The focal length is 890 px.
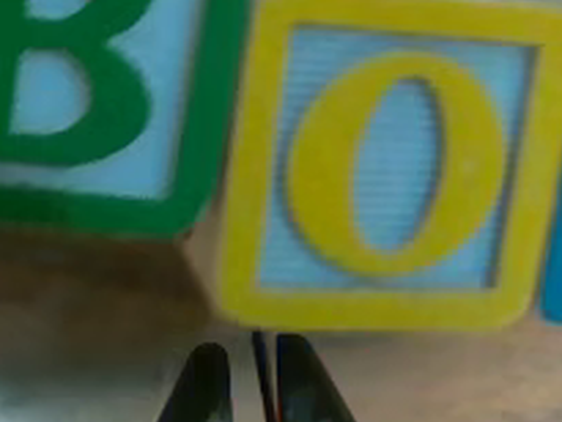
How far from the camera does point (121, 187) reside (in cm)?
6.9

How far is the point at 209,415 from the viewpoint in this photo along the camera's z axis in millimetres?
79

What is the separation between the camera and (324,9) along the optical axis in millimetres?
69

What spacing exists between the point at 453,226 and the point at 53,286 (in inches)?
1.86

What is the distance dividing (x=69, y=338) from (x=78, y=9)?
0.168 ft

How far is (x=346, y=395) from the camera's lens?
119mm

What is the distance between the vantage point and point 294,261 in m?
0.076

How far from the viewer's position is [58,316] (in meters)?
0.103

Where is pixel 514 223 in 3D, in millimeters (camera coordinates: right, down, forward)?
(20, 1, 81)

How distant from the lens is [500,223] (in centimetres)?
8.0

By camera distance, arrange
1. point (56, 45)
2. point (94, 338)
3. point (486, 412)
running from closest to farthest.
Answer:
point (56, 45), point (94, 338), point (486, 412)

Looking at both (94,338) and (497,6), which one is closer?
(497,6)

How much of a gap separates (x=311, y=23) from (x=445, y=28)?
0.012 metres

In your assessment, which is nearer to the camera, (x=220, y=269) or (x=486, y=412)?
(x=220, y=269)

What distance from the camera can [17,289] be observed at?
101mm

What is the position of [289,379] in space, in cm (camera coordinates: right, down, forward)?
(0.1, 1.5, 8.6)

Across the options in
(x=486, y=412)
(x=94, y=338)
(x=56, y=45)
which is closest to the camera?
(x=56, y=45)

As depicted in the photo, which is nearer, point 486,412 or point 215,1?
point 215,1

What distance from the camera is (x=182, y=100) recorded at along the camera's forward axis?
0.068m

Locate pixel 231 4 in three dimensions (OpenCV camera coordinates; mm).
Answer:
(-4, -16, 67)

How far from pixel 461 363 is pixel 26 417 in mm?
56

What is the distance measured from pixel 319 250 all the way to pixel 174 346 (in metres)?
0.039

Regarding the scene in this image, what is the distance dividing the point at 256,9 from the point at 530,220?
3.2cm
